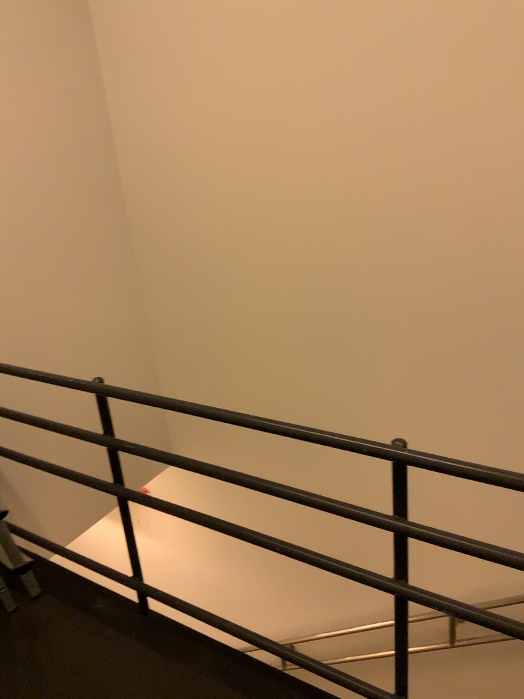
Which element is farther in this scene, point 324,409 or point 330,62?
point 324,409

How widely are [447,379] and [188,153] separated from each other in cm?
158

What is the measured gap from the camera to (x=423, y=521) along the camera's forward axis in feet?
8.95

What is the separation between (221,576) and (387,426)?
70.6 inches

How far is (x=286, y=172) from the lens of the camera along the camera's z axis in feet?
8.22

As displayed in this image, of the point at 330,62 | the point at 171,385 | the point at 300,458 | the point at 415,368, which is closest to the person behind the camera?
the point at 330,62

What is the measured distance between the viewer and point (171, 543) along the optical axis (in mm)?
4051

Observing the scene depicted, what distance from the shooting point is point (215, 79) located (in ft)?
8.34

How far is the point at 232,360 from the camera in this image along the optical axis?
10.0 ft

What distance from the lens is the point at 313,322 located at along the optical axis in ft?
8.87

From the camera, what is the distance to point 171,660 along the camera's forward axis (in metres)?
1.84

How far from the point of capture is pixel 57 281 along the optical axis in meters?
2.78

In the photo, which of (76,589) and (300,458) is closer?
(76,589)

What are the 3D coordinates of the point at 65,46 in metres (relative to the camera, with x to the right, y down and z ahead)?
(-0.90, -1.37, 2.68)

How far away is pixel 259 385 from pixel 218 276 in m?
0.60

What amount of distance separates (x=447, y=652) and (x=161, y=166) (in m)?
2.94

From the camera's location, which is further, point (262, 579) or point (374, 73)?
point (262, 579)

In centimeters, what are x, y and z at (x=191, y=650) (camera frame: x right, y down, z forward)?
(-23, 100, 188)

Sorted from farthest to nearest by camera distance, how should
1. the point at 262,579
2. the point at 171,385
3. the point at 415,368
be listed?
the point at 262,579 > the point at 171,385 > the point at 415,368

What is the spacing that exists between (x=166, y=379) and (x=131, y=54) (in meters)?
1.68

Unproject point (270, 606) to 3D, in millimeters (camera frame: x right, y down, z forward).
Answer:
(57, 1610, 3535)

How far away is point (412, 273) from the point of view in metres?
2.36

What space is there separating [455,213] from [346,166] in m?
0.48
